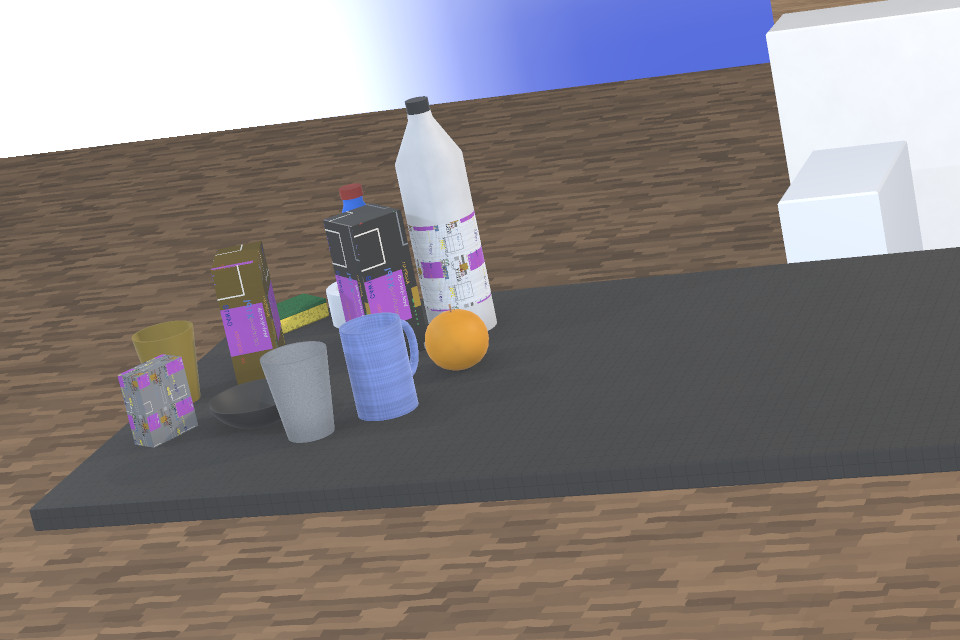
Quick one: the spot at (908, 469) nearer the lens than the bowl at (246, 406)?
yep
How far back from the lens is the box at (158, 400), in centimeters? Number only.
310
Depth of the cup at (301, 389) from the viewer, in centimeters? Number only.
298
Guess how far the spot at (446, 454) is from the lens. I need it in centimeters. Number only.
287
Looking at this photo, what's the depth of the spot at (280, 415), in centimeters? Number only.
302
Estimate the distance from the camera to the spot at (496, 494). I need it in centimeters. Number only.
278
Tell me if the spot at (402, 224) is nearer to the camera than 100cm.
nope
